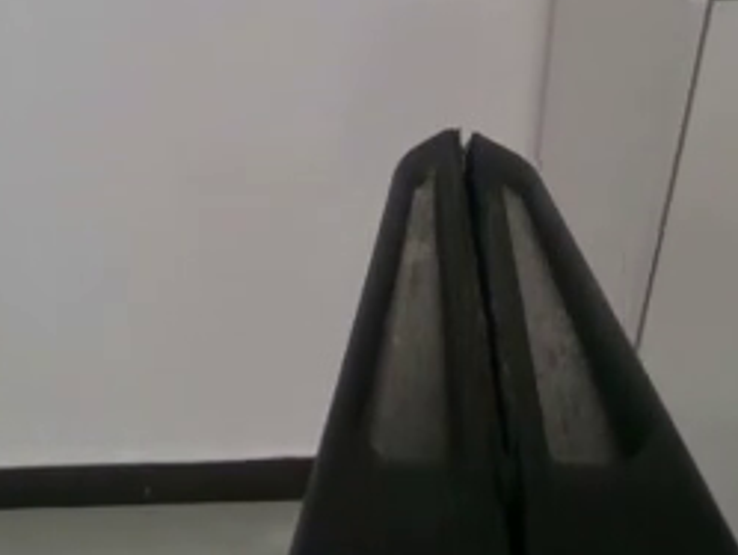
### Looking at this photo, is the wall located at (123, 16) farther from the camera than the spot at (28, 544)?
nope

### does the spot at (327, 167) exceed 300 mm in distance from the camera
yep

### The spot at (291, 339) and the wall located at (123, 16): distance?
316 mm

